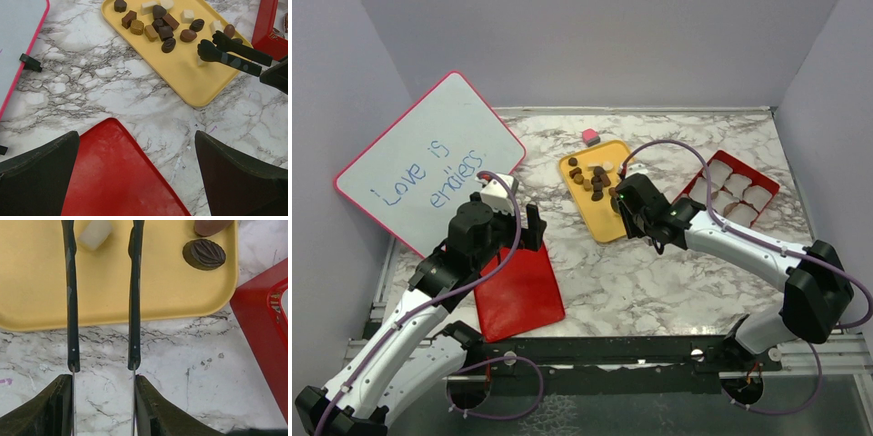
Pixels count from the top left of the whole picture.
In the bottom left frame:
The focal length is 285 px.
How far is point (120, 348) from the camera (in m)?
0.257
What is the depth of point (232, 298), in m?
0.259
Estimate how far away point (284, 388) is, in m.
0.250
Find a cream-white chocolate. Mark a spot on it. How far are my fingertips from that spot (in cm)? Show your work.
Where the fingertips would meet: pixel (103, 380), depth ~ 14.9 cm
Cream-white chocolate: pixel (96, 231), depth ~ 21.4 cm
Forward = object depth - fingertip depth = 21.4 - 14.9 = 6.5 cm
Right of the fingertips ~ -0.8 cm
Down from the fingertips ~ -10.4 cm
Straight-line distance = sqrt(forward**2 + right**2 + down**2) = sqrt(6.5**2 + (-0.8)**2 + (-10.4)**2) = 12.3 cm
